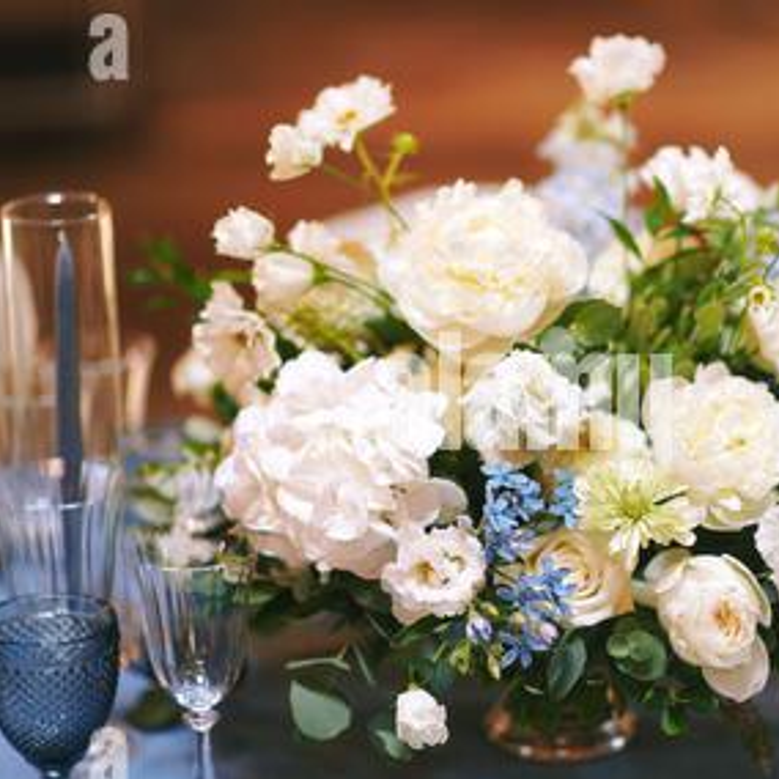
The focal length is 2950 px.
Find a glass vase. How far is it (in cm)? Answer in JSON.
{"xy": [563, 725], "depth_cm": 181.1}
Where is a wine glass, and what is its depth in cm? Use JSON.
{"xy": [193, 648], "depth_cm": 169.5}
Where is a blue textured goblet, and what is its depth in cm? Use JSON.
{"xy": [50, 684], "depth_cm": 168.0}
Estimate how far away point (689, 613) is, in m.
1.67
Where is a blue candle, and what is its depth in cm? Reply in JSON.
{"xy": [69, 410], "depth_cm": 186.8}
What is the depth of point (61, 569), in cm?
181.8
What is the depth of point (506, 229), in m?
1.76
